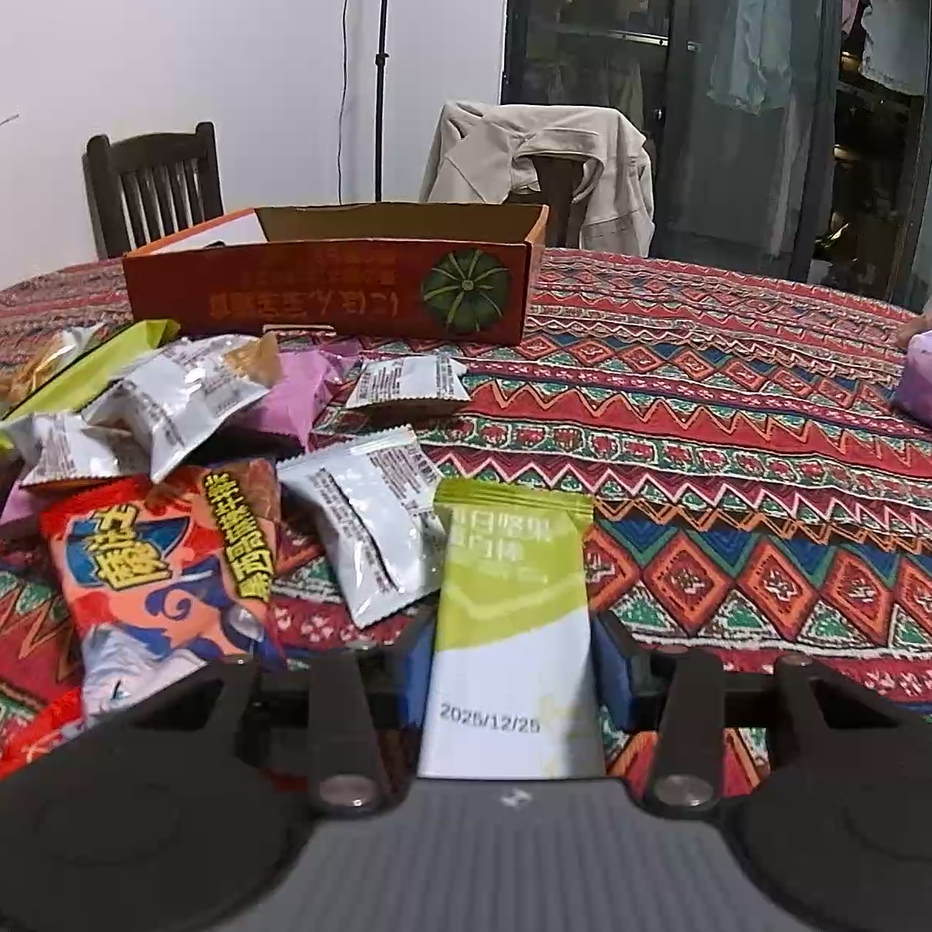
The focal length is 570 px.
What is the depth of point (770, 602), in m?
0.183
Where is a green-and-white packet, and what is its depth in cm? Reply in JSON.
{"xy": [514, 641], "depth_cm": 12.5}
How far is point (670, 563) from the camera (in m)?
0.202
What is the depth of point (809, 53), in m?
1.612
